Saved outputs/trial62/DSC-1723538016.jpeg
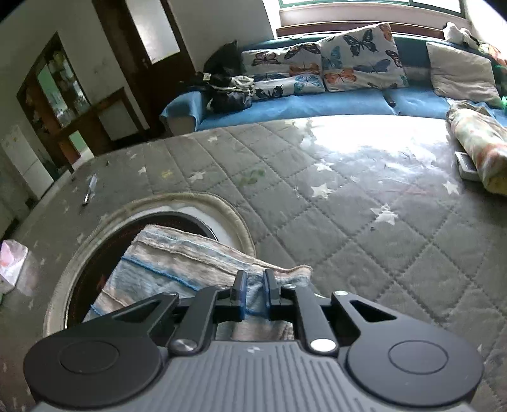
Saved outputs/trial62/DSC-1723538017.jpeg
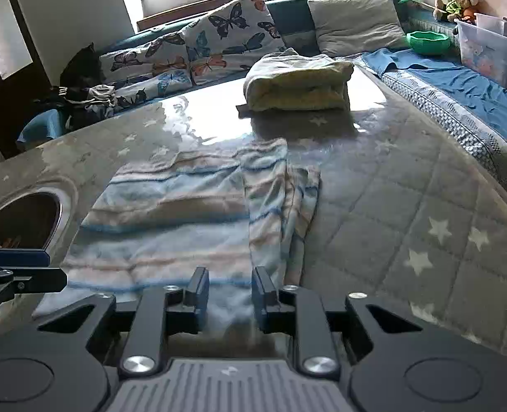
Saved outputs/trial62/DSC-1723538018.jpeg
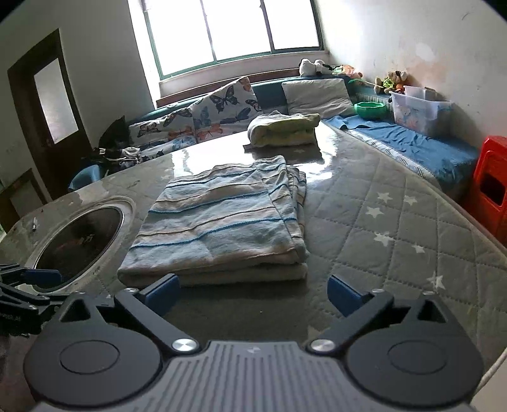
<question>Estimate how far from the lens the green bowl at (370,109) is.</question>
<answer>151.8 centimeters</answer>
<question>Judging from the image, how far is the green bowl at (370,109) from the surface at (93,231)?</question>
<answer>187.3 centimeters</answer>
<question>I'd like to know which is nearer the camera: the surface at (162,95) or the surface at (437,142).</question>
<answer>the surface at (437,142)</answer>
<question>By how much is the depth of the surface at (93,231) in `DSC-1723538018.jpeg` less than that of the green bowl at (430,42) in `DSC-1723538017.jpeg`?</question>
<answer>93.2 centimeters</answer>
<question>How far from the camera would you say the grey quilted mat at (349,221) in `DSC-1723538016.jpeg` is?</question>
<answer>20.8 centimeters</answer>
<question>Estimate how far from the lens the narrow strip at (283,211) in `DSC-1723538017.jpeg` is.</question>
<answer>23.7 centimeters</answer>
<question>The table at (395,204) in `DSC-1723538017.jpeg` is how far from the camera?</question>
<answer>25.0 centimeters</answer>
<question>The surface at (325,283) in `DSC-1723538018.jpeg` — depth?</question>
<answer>19.9 centimeters</answer>
